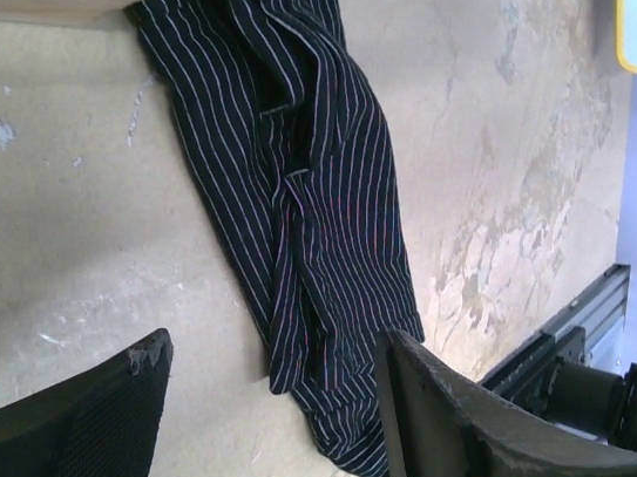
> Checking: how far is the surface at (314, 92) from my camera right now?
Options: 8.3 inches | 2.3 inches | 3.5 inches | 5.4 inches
8.3 inches
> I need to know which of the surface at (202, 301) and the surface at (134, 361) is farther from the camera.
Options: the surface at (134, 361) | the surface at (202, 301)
the surface at (202, 301)
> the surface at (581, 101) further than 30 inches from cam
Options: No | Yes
No
